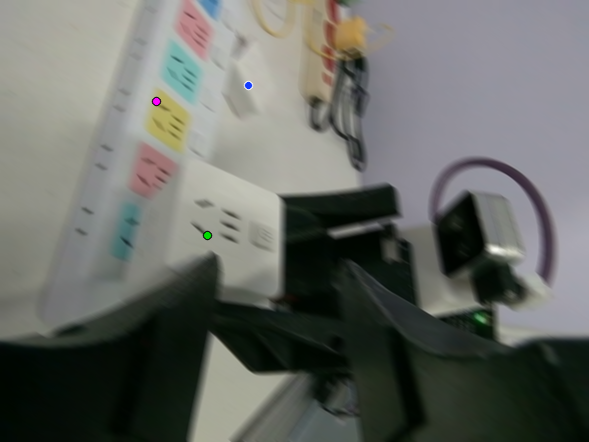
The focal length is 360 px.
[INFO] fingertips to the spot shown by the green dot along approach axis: 15 mm
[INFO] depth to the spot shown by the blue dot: 343 mm
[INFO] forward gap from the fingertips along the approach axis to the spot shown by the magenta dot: 136 mm
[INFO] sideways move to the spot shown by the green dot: 32 mm left
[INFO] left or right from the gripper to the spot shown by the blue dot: Left
